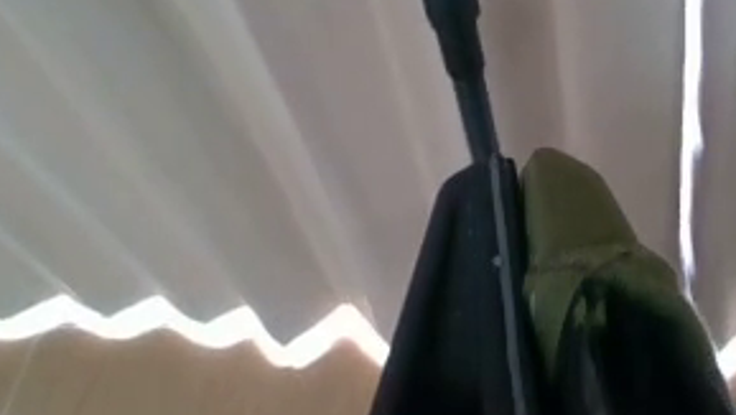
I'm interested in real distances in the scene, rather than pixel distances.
Operator: Distance of the spot at pixel (716, 171) relative to the spot at pixel (676, 100)?
Robot: approx. 0.114 m
Operator: When you look at this photo, can you tell me which of the two, the spot at pixel (345, 408) or the spot at pixel (342, 8), is positioned farther away from the camera that took it?
Robot: the spot at pixel (345, 408)
Operator: Estimate the camera's range to the spot at pixel (286, 380).
Robot: approx. 1.360 m
Operator: Tell me if the spot at pixel (11, 98) is nearer to the camera than 0.4 m. (yes/no)
Robot: no
Operator: Estimate how far from the lens the spot at pixel (716, 171) is.
Robot: approx. 0.840 m
Operator: Which is nearer in depth, the spot at pixel (676, 100) or the spot at pixel (85, 271)?
Robot: the spot at pixel (676, 100)
Operator: Work out how far the spot at pixel (286, 380) is from the spot at pixel (342, 8).
Robot: approx. 0.738 m
